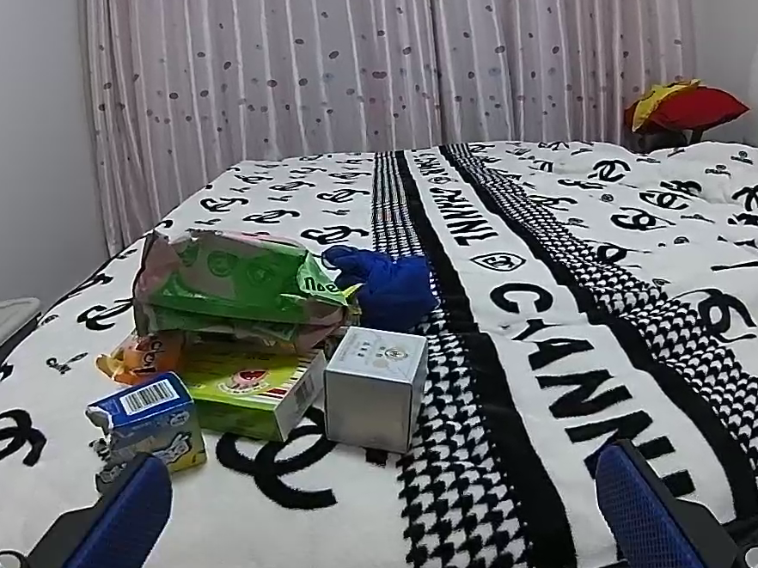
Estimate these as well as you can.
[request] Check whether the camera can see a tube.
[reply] No
[request] Locate the torn blue carton and estimate the distance from the camera (mm).
[reply] (152, 421), 319 mm
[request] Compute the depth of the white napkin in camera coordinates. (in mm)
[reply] I can't spot any white napkin.
[request] Any crumpled green bag in view?
[reply] Yes
[request] Find a silver box and give the pixel.
[reply] (375, 391)
[request] Where in the image can you see an orange wrapper?
[reply] (143, 357)
